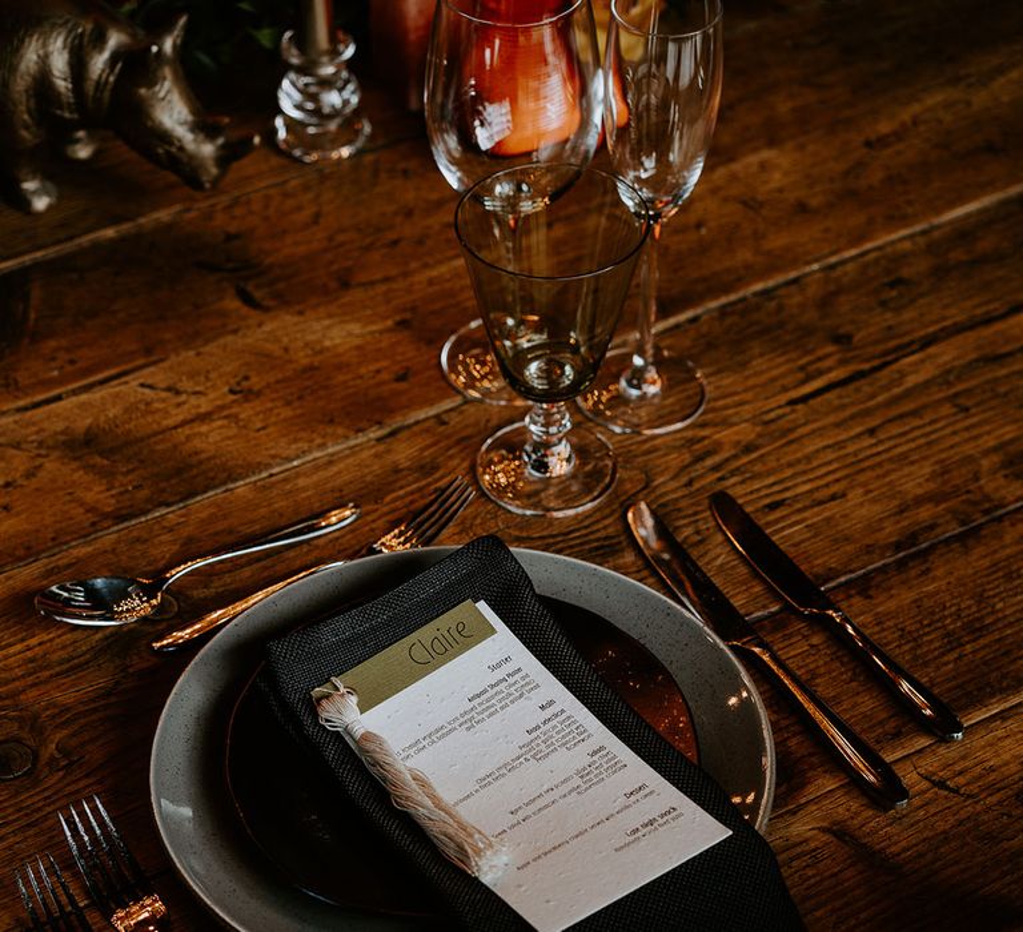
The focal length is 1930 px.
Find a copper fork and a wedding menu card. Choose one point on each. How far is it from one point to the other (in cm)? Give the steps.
Copper fork: pixel (385, 545), depth ~ 96.3 cm
Wedding menu card: pixel (528, 767), depth ~ 80.6 cm
Offset across the image ~ 11.1 cm
Depth offset = 96.3 - 80.6 = 15.7 cm
Distance = sqrt(offset across the image**2 + depth offset**2) = sqrt(11.1**2 + 15.7**2) = 19.2 cm
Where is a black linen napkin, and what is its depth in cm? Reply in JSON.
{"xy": [470, 904], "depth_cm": 75.5}
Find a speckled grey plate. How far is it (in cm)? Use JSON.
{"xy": [240, 654], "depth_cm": 86.7}
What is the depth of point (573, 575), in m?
0.900
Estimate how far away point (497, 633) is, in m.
0.851
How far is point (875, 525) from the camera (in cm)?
98.4
